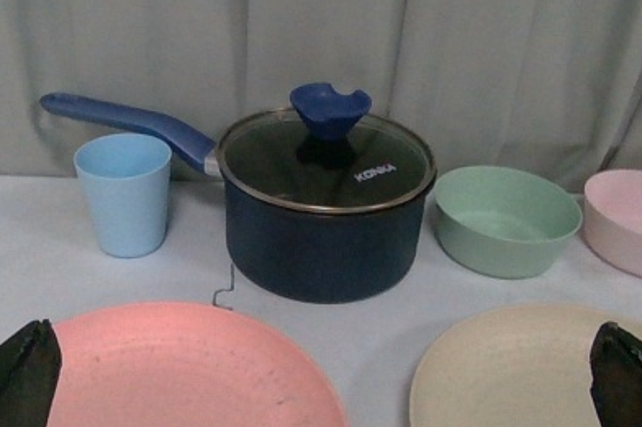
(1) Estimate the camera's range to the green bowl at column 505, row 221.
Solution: 59.1 centimetres
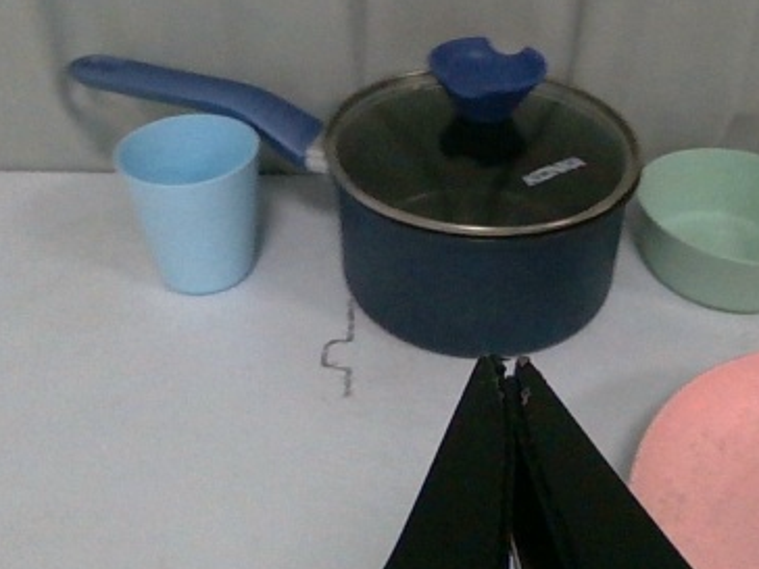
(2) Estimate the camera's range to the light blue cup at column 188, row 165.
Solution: 48.6 centimetres
